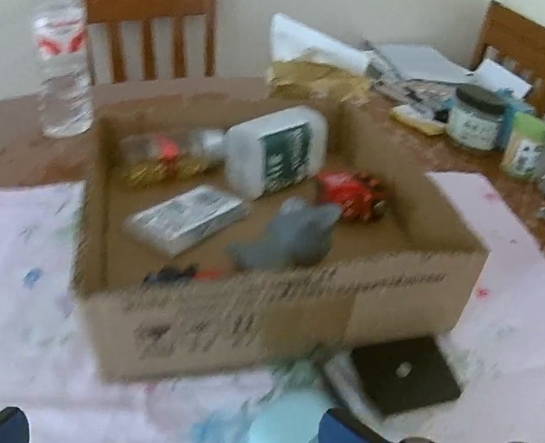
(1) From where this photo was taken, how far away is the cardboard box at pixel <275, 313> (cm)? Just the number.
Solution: 26.0
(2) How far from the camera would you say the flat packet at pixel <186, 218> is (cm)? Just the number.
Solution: 35.2
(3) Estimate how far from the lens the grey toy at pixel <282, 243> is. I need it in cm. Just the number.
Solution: 30.4
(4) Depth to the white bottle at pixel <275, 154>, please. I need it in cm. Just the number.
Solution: 39.3
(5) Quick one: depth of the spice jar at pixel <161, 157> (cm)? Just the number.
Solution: 39.6
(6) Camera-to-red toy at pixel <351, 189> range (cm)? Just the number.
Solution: 37.8
